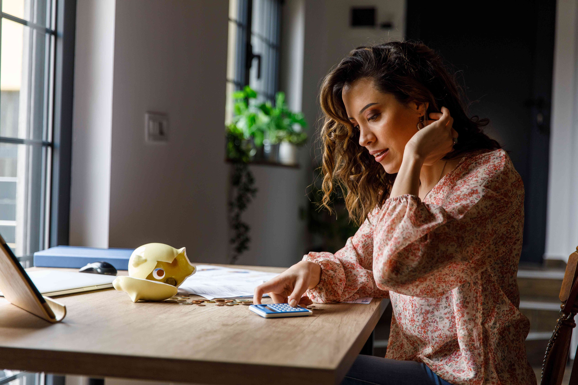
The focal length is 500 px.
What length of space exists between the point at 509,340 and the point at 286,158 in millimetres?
2957

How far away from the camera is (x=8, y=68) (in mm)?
1536

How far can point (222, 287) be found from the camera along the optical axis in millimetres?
1165

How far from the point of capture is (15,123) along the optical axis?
1565 mm

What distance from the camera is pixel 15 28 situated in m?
1.55

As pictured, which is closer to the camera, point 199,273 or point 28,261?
point 199,273

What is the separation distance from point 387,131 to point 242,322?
0.57 metres

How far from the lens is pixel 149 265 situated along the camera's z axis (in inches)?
40.4

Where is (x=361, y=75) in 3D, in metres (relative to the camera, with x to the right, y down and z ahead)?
(0.17, -0.28, 1.20)

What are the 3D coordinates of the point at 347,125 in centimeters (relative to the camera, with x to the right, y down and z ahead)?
(16, -18, 138)

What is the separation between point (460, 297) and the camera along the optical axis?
98 cm

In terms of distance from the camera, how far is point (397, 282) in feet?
2.82

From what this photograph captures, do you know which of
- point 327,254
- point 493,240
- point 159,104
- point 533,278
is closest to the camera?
point 493,240

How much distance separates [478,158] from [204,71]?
1606mm

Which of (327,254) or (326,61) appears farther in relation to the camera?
(326,61)

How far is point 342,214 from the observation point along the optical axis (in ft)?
14.5

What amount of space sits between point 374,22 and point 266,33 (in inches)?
51.5

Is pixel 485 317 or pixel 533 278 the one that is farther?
pixel 533 278

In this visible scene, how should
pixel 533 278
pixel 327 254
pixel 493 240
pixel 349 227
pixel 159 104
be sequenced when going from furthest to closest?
pixel 349 227 > pixel 533 278 > pixel 159 104 > pixel 327 254 > pixel 493 240

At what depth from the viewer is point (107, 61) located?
1.69 metres

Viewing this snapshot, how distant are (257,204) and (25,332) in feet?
8.29

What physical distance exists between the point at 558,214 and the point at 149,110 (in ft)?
11.2

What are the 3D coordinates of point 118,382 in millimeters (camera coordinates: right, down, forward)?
(-600, 669, 1773)
